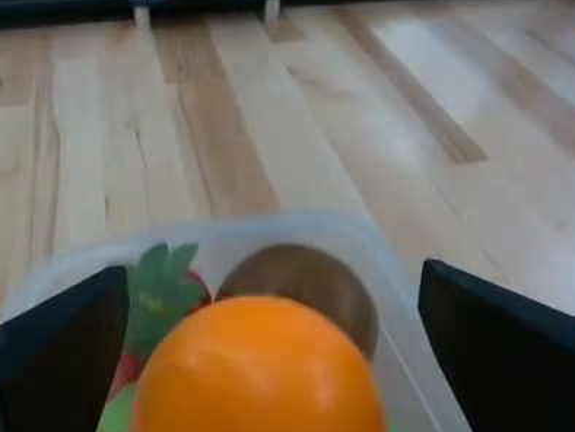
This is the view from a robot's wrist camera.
depth of the tupperware at [383, 263]
[meters] Roughly is fine.
Answer:
0.22 m
How should I move, left or right, to get my gripper in line with the tupperware at [383, 263]?
Answer:
right
fingertips to the orange at [259, 378], full move in tool frame pls
[meters] Roughly is fine.
Answer:
left 0.00 m, then down 0.00 m, then back 0.03 m
